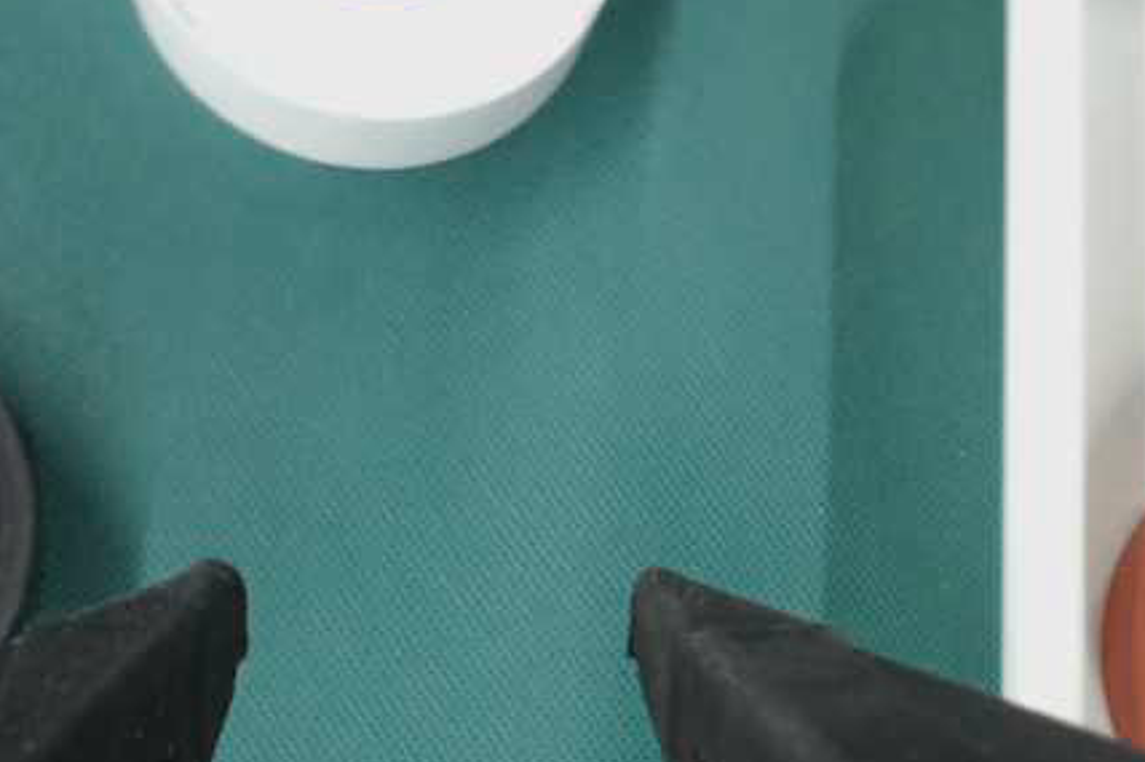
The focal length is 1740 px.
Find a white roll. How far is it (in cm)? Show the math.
Position in the image: (343, 68)
Endpoints: (145, 25), (589, 25)
Size in the image = 589 − 145 = 444 px
Real size ≈ 6.6 cm
Depth = focal length × real size / size in the image = 1740 × 6.6 / 444 = 25.9 cm
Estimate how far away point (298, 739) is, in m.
0.25
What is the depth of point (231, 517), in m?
0.25
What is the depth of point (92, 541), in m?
0.25
